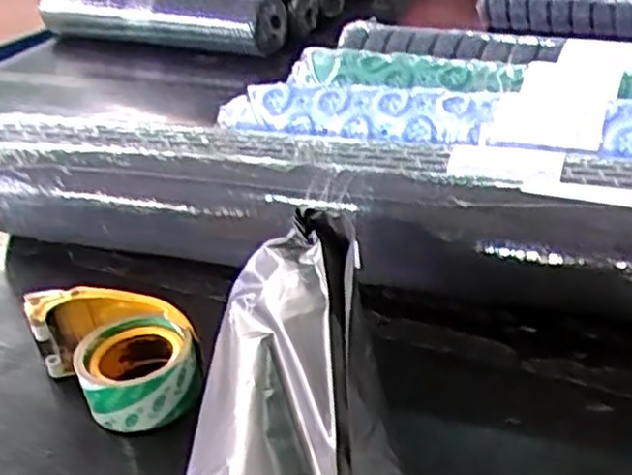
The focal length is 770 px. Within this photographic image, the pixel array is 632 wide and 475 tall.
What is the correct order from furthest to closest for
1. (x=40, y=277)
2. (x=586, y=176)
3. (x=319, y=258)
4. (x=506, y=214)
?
(x=40, y=277)
(x=586, y=176)
(x=506, y=214)
(x=319, y=258)

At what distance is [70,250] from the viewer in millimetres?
791

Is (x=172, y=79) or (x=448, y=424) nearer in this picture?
(x=448, y=424)

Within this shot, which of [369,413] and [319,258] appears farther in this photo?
[319,258]

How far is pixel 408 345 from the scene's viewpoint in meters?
0.613

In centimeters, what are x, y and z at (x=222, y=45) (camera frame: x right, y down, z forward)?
(-15.6, -31.9, 129.5)

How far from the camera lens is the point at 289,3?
1271 mm

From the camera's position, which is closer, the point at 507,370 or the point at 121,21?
the point at 507,370

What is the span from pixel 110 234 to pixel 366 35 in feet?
1.643

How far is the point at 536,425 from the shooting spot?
535 mm

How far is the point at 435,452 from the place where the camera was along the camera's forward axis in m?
0.519

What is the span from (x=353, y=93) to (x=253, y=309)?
37.9cm

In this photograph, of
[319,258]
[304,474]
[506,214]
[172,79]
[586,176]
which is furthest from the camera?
[172,79]

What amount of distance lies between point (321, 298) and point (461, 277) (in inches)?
7.42

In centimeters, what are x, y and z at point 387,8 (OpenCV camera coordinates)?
(15.1, -48.0, 163.2)

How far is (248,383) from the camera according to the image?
457mm

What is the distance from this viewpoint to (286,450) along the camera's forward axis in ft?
1.358

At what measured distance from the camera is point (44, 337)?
607 millimetres

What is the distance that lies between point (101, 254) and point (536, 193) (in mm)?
433

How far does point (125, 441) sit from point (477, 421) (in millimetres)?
258

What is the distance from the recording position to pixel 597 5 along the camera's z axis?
3.791ft

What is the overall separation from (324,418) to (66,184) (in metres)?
0.445

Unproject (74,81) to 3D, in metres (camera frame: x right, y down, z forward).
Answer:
(-0.384, -0.246, 1.236)
